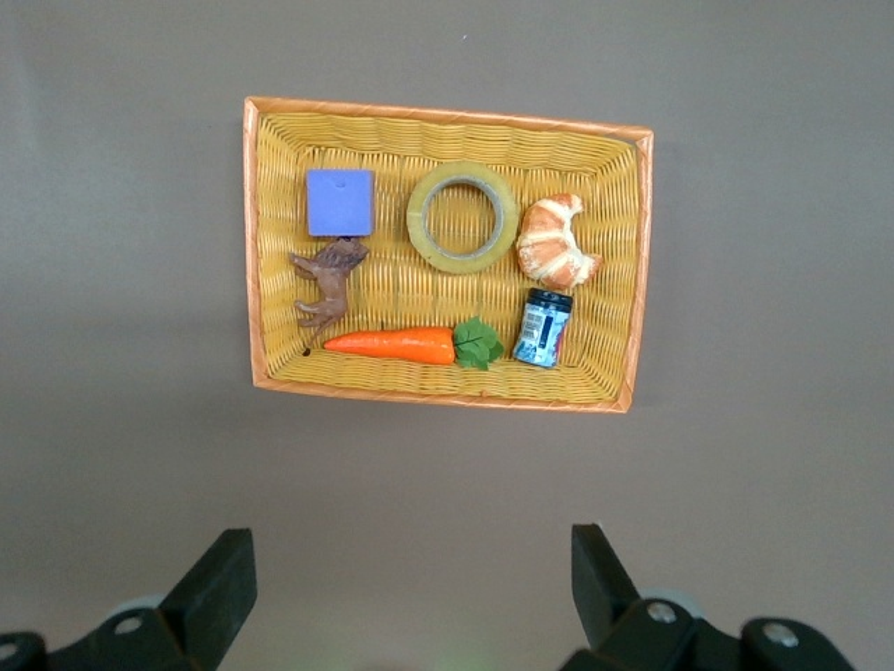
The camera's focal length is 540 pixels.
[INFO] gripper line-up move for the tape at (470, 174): Right: 35 mm and up: 180 mm.
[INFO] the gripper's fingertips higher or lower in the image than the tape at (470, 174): Lower.
